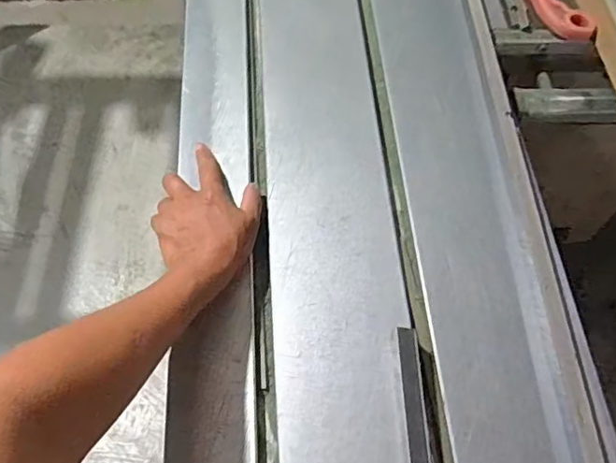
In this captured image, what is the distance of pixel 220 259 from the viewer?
19.36 inches

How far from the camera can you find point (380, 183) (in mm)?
583

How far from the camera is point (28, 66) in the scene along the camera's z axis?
5.375 ft

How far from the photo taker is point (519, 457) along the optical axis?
1.519 ft

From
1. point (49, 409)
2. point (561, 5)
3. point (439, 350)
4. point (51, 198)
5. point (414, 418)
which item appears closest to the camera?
point (49, 409)

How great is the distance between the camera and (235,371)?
48.3 centimetres

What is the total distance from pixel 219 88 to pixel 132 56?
1172mm

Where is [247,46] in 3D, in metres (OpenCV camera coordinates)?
(-0.072, -0.218, 0.678)

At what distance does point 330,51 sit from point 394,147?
0.499 feet

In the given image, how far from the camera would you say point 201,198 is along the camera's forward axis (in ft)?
1.765

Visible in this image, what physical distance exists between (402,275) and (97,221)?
3.768ft

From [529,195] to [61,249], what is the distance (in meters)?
1.208

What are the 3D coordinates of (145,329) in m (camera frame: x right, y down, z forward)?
(-0.112, 0.068, 0.389)

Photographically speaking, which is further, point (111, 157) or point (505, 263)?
point (111, 157)

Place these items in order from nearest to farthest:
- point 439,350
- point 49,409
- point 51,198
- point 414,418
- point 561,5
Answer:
1. point 49,409
2. point 414,418
3. point 439,350
4. point 561,5
5. point 51,198

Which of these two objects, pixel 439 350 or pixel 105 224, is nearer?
pixel 439 350

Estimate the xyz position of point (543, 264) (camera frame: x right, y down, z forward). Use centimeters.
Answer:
(22.2, 3.1, 53.6)

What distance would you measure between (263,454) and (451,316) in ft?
0.682

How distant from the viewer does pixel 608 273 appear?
4.732ft

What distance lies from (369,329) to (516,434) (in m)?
0.150

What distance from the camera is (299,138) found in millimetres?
618

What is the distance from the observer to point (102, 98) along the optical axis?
1.616m

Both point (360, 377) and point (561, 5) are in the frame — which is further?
point (561, 5)
